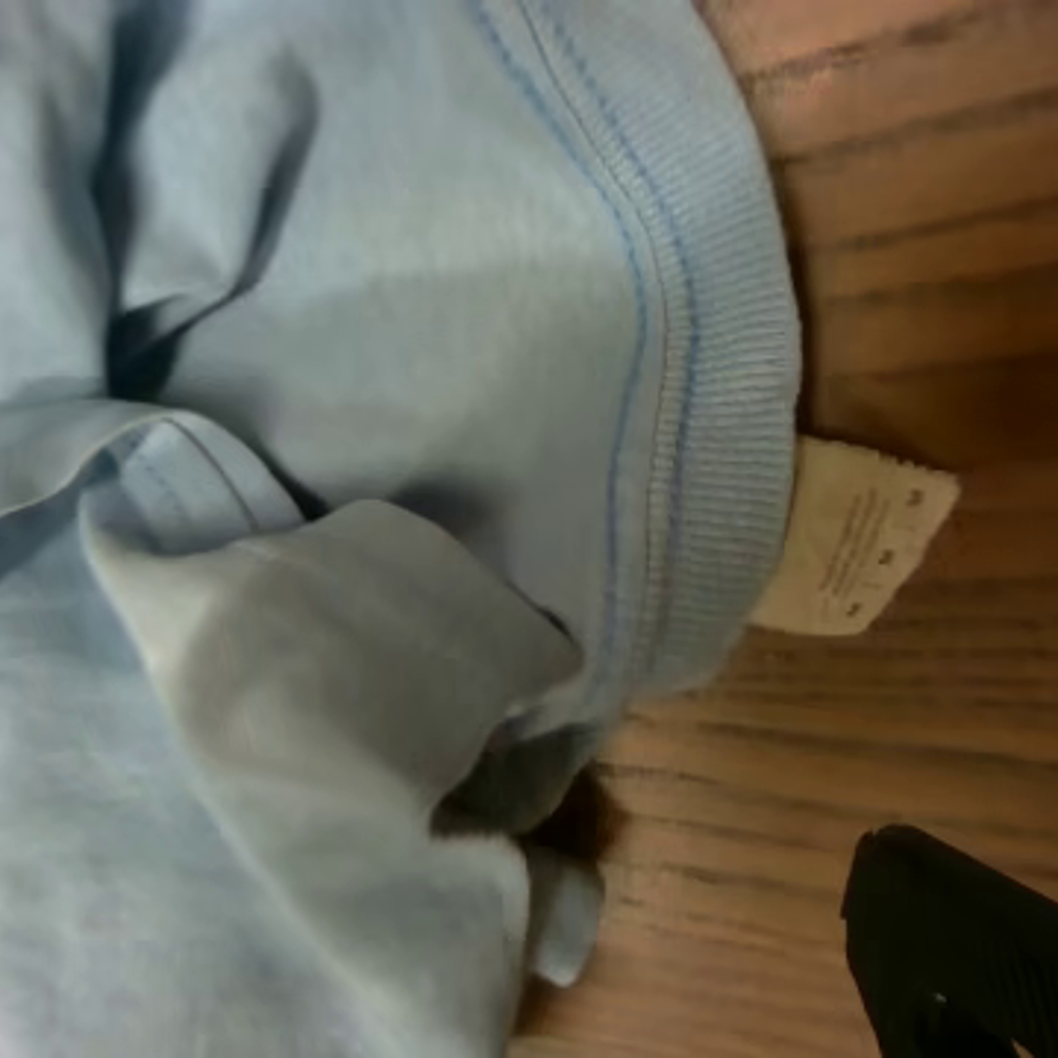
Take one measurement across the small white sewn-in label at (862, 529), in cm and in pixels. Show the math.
Real size ≈ 2.7 cm
Edge pixels: (835, 635), (883, 453)
Size in the image = sqrt((883 - 835)^2 + (635 - 453)^2) = 188 px
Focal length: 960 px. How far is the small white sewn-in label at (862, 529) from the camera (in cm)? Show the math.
Depth = focal length * real size / size in the image = 960 * 2.7 / 188 = 13.8 cm
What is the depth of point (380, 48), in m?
0.140
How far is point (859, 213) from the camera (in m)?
0.123
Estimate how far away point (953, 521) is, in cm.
13.0
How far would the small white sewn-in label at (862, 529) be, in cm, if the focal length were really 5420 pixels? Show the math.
Depth = focal length * real size / size in the image = 5420 * 2.7 / 188 = 77.8 cm
